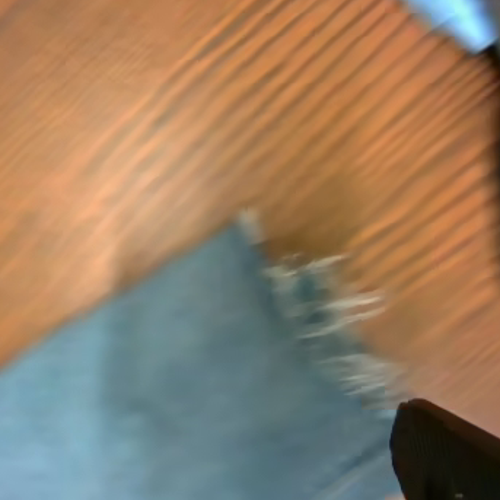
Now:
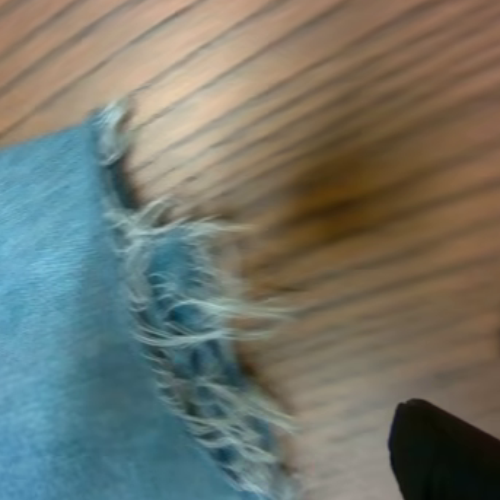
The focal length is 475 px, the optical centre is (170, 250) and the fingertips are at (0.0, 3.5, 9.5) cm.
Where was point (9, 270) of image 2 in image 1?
[205, 324]
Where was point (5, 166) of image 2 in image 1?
[188, 263]
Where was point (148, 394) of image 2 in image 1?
[310, 371]
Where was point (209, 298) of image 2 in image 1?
[333, 302]
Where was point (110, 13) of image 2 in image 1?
[228, 163]
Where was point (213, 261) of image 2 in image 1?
[329, 279]
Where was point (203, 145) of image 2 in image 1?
[302, 217]
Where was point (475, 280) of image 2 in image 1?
[472, 251]
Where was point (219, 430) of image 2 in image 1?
[360, 382]
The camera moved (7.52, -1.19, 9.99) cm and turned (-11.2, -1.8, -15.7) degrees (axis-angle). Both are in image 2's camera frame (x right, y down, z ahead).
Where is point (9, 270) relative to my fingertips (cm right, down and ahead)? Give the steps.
Match in image 1: (205, 324)
Lens distortion: small
Corrected for the turn = (205, 324) rotated by (11.2, 1.8, 15.7) degrees = (211, 240)
Parallax in x = 211 − 9 = 202 px
Pixels from centre = 211 − 170 = 41 px
Depth = (focal length × move right − pixels from centre × move ahead) ÷ parallax = (475 × 7.52 − 41 × 9.99) ÷ 202 = (3572 − 409.59) ÷ 202 = 3162.41 ÷ 202 = 15.7 cm
Right of the camera = (x − centre x) × depth ÷ focal length = (9 − 170) × 15.7 ÷ 475 = -5.3 cm
Down from the camera = (y − centre y) × depth ÷ focal length = (270 − 250) × 15.7 ÷ 475 = 0.7 cm
Offset = (right, down, depth) − fingertips = (-5.3, 0.7, 15.7) − (0.0, 3.5, 9.5) = (-5.3, -2.8, 6.2) cm
Would closing now pinch that exact spot? no
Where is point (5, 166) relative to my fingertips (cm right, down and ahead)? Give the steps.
Match in image 1: (188, 263)
Lens distortion: small
Corrected for the turn = (188, 263) rotated by (11.2, 1.8, 15.7) degrees = (212, 177)
Parallax in x = 212 − 5 = 207 px
Pixels from centre = 212 − 170 = 42 px
Depth = (focal length × move right − pixels from centre × move ahead) ÷ parallax = (475 × 7.52 − 42 × 9.99) ÷ 207 = (3572 − 419.58) ÷ 207 = 3152.42 ÷ 207 = 15.2 cm
Right of the camera = (x − centre x) × depth ÷ focal length = (5 − 170) × 15.2 ÷ 475 = -5.3 cm
Down from the camera = (y − centre y) × depth ÷ focal length = (166 − 250) × 15.2 ÷ 475 = -2.7 cm
Offset = (right, down, depth) − fingertips = (-5.3, -2.7, 15.2) − (0.0, 3.5, 9.5) = (-5.3, -6.2, 5.7) cm
Would closing now pinch that exact spot? no
